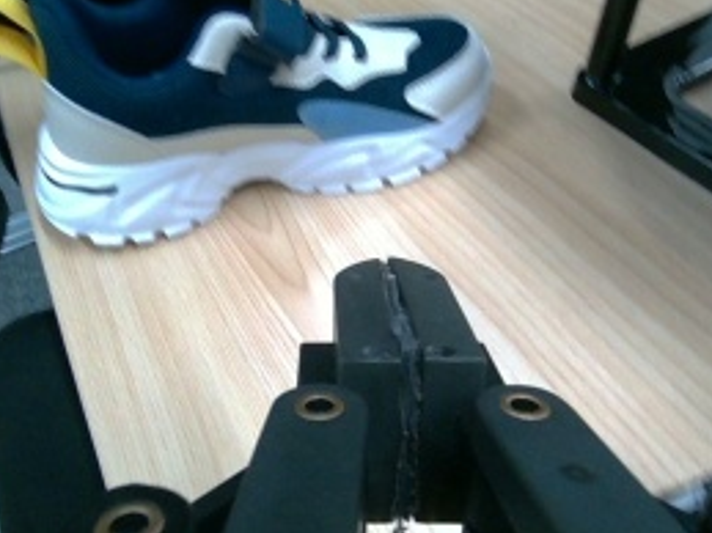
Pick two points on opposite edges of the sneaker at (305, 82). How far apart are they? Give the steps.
True span ≈ 20.0 cm
Opposite edges: (44, 117), (488, 58)
Span in pixels = √((488 − 44)² + (117 − 58)²) = 448 px
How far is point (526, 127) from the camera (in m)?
0.308
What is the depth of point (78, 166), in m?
0.256
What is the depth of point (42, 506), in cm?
27.6
